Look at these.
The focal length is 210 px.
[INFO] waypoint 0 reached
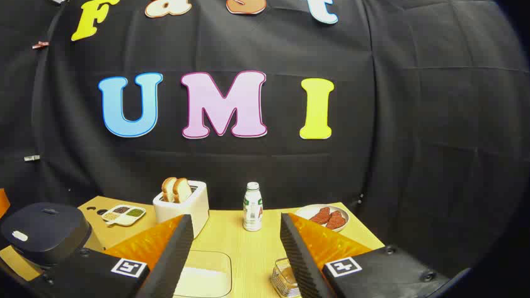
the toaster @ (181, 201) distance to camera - 57.2 cm
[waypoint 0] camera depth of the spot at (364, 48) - 97.4 cm
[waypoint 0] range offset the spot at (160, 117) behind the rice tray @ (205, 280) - 40.2 cm
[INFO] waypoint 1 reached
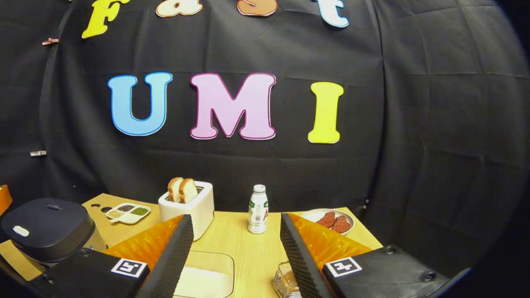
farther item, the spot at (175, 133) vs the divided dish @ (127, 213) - the spot at (175, 133)
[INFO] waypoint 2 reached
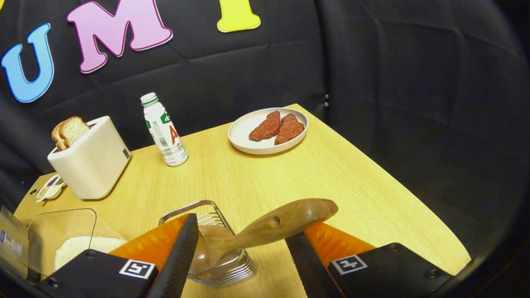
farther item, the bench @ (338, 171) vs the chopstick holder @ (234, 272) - the bench
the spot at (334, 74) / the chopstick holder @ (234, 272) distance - 89.5 cm
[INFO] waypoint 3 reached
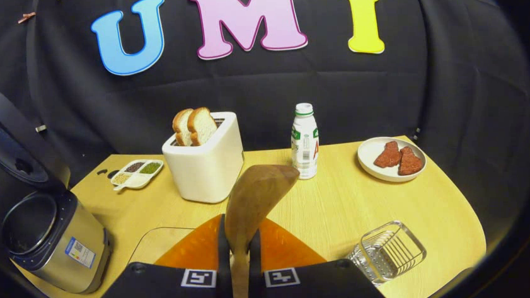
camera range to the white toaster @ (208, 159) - 39.0 cm
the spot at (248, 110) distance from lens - 70.5 cm
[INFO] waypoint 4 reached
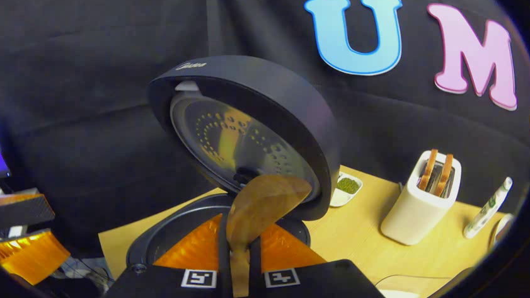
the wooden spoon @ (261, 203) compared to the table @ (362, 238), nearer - the wooden spoon
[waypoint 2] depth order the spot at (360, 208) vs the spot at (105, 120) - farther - the spot at (105, 120)
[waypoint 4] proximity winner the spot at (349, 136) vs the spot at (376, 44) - the spot at (376, 44)
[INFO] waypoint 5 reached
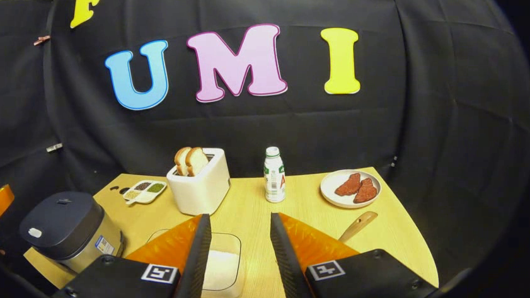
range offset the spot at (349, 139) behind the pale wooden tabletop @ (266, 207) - 25.7 cm
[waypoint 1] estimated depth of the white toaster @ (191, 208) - 55.2 cm
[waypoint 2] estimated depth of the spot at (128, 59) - 51.6 cm
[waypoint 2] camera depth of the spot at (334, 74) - 82.4 cm
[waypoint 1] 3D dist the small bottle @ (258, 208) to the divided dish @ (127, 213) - 50.9 cm
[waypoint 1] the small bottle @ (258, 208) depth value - 65.1 cm
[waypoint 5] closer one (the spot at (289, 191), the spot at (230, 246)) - the spot at (230, 246)
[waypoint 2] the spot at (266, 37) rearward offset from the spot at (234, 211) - 34.3 cm
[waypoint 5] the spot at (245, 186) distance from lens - 77.4 cm
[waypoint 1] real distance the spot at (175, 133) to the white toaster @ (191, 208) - 42.2 cm
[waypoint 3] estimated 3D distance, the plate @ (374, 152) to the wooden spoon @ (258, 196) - 57.4 cm
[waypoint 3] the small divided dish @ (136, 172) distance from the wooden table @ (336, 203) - 56.6 cm
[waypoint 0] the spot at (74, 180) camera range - 67.6 cm
